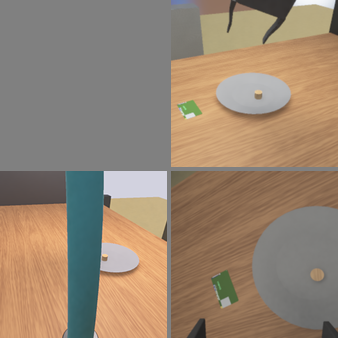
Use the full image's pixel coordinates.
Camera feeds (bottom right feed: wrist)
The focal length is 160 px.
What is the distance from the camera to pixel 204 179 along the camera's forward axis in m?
0.49

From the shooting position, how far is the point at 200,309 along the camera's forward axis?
0.43m

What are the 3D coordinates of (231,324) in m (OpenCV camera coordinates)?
(-0.057, 0.173, 0.391)

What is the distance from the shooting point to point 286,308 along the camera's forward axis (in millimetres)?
340

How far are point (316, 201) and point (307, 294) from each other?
21.2 centimetres

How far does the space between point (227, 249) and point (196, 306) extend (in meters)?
0.18

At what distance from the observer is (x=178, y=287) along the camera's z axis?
1.519ft

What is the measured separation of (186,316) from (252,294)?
205 millimetres

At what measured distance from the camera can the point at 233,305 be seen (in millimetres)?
397

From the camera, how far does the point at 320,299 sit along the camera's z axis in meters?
0.33

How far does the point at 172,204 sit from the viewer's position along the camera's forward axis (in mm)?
524

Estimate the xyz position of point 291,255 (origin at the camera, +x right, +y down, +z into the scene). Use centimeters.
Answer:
(8.4, 0.3, 36.5)

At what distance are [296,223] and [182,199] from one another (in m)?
0.38

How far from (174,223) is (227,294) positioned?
0.969 ft

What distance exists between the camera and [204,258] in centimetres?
44.8

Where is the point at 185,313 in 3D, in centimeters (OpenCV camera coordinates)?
(-19.2, 16.5, 44.0)

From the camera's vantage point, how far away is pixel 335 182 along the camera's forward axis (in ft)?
1.19

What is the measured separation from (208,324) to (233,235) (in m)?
0.24
